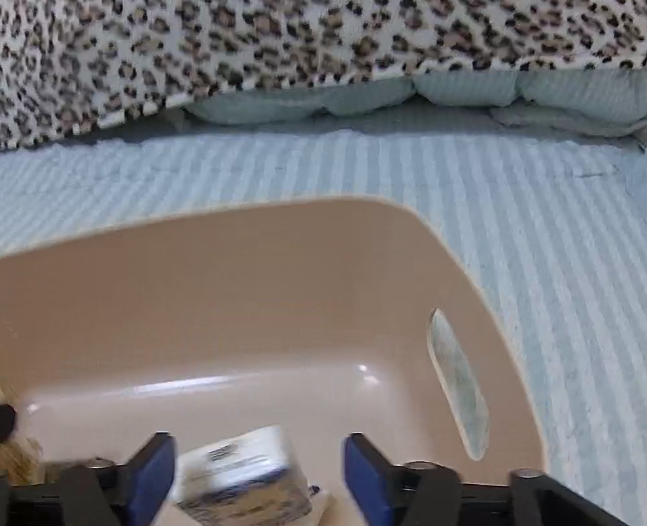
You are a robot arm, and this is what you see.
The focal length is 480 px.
Prompt: Which of point column 99, row 52 and point column 9, row 360 is at the front, depth-wise?
Response: Point column 9, row 360.

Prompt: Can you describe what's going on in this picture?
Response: A gripper with two dark jaws is held over a glossy beige plastic bin with a small printed box inside. The bin rests on light blue striped fabric, with a leopard-print cloth in the background. Part of something tan and fuzzy-looking shows at the left edge.

Prompt: What's the distance from my viewpoint to the beige plastic bin at column 165, row 297? (in centimetres)
Response: 27.3 cm.

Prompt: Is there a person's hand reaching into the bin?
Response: No, there is no hand visible in the bin.

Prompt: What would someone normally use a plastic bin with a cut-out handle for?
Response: It is normally used for storing and carrying things.

Prompt: Please report the distance between the lens and the point at column 532, row 94. (in centimetres)
Response: 57.5 cm.

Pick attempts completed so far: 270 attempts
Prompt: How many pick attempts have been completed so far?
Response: 270 attempts

Prompt: What depth would a depth sensor at the camera report for point column 253, row 328? (in centimetres)
Response: 29.1 cm.

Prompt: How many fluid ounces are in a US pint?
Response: 16 fluid ounces

